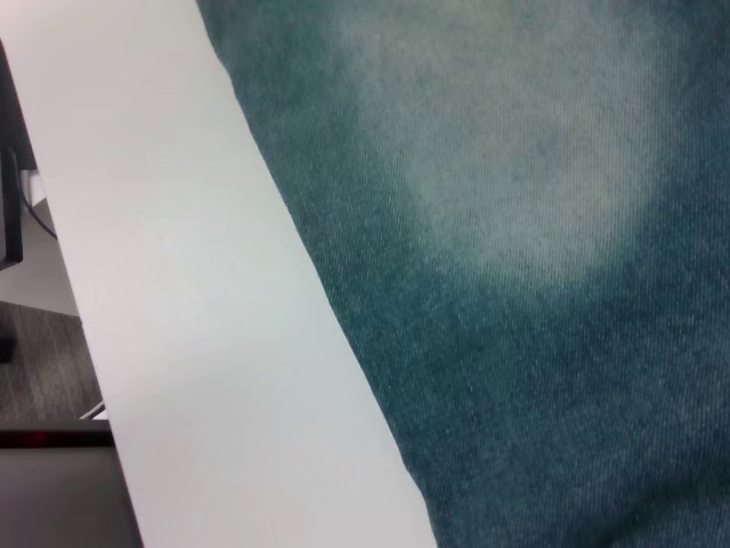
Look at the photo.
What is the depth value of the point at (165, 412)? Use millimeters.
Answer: Approximately 271 millimeters.
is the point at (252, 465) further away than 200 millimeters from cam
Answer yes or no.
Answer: yes
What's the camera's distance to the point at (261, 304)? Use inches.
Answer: Around 10.3 inches.
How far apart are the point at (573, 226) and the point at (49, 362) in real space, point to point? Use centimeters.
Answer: Roughly 121.4 centimeters.
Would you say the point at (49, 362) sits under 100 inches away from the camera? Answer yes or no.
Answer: yes
